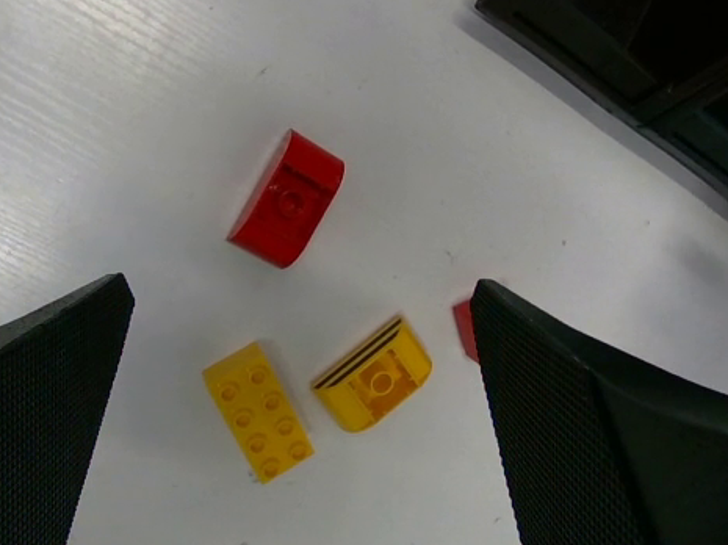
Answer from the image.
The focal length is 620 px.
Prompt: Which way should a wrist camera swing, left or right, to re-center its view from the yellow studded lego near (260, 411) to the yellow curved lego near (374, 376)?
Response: right

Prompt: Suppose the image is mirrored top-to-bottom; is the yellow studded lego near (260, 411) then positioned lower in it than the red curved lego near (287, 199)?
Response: no

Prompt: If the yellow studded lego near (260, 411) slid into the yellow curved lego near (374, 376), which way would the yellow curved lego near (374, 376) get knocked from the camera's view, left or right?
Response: right

